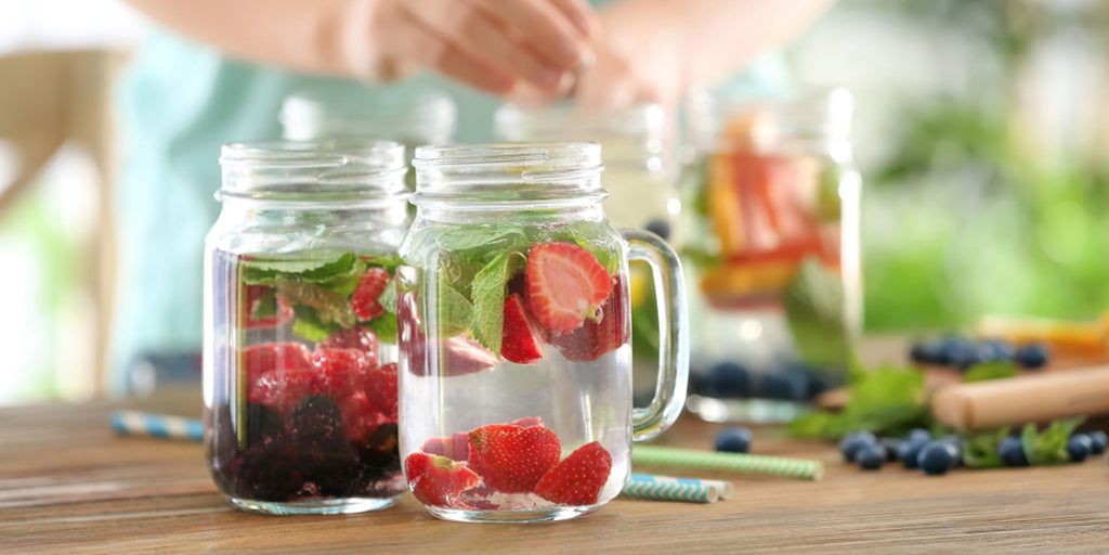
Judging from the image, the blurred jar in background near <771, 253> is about 14.4 centimeters long.
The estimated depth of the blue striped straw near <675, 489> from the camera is 63.0 centimeters.
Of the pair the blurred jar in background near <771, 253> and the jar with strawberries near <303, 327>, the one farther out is the blurred jar in background.
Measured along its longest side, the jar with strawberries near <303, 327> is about 12.5 centimeters.
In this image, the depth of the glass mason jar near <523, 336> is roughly 56.7 centimeters.
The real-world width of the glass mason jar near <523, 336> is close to 9.3 centimeters.
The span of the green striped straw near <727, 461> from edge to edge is 0.6 centimeters.
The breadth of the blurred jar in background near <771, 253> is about 7.7 centimeters.
